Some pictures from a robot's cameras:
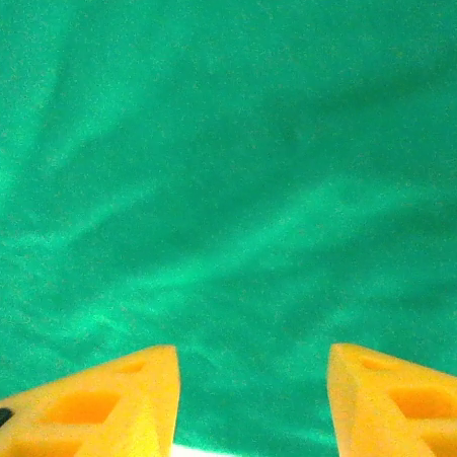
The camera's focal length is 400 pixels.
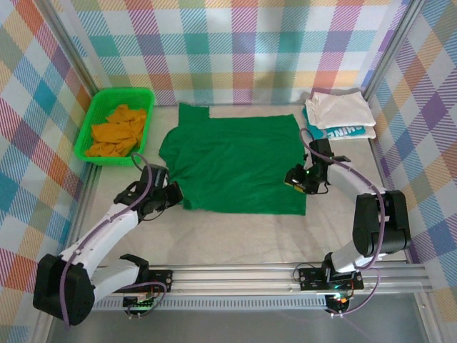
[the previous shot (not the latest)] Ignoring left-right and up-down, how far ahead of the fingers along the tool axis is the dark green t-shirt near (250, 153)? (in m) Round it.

0.06

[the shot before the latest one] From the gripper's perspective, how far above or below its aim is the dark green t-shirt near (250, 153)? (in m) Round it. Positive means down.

-0.03

